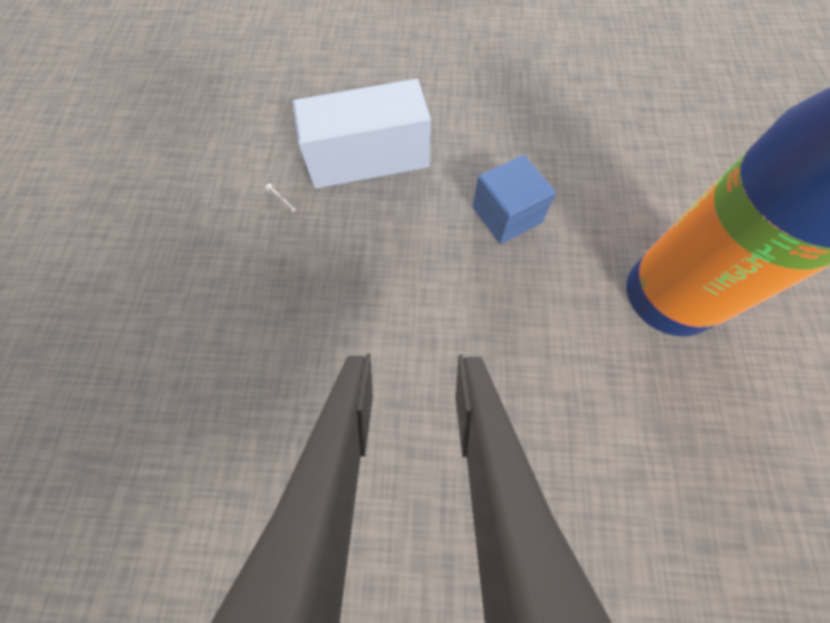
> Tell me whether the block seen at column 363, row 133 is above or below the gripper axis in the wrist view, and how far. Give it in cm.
up: 5.4
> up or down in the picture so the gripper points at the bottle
up
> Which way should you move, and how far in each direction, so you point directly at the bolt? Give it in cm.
left: 7.8, then up: 1.8
